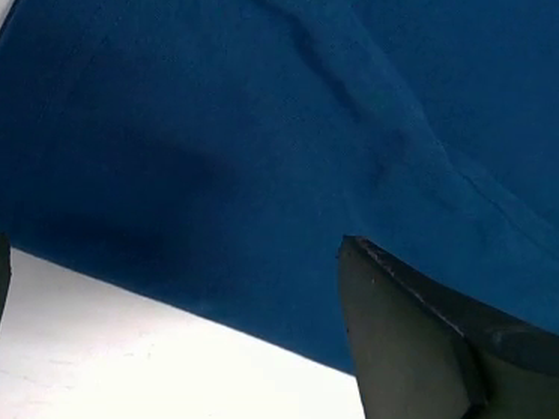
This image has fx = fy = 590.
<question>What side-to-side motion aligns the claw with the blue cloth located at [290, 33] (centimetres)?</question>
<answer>3.6 centimetres to the right</answer>
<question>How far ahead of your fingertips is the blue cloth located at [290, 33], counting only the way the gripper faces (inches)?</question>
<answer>2.9 inches</answer>
